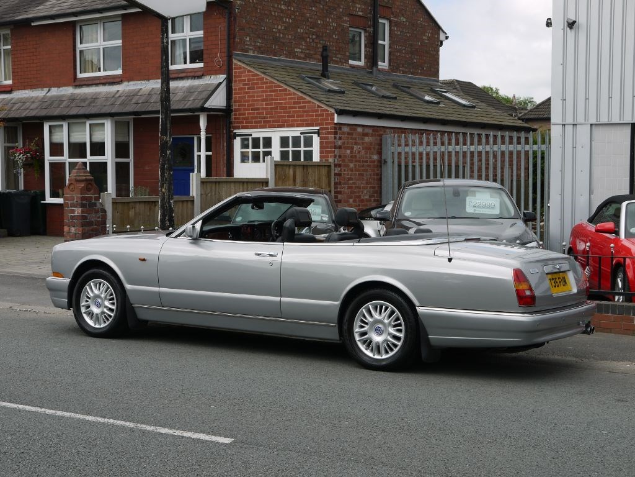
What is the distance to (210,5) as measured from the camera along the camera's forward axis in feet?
64.9

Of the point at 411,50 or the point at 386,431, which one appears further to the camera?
the point at 411,50

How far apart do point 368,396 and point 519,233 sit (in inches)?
201

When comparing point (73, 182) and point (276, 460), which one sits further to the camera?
point (73, 182)

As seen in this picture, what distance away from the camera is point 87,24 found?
22.0 m

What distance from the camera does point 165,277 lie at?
324 inches

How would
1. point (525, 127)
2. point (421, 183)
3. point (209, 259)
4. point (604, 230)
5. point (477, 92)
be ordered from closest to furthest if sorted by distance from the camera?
point (209, 259), point (604, 230), point (421, 183), point (525, 127), point (477, 92)

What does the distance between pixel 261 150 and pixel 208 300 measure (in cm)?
1181

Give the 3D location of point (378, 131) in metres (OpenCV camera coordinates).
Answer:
(1.37, -2.40, 19.27)

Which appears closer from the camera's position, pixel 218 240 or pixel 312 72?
pixel 218 240

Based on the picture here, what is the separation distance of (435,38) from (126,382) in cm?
2189

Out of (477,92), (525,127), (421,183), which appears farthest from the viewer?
(477,92)

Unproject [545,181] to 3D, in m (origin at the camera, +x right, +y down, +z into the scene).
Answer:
(4.01, -1.00, 15.09)

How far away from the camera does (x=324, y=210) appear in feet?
30.1

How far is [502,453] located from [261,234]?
447cm

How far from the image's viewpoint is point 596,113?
13672mm

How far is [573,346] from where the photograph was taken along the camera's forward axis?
8.37 m

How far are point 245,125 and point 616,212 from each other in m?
10.6

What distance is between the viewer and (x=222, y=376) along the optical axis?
694 centimetres

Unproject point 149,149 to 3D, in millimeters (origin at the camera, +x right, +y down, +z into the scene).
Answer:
(-4206, -2223, 21406)

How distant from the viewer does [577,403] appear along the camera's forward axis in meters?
6.14

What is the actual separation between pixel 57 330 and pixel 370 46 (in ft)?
55.0

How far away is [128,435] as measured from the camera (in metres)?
5.20
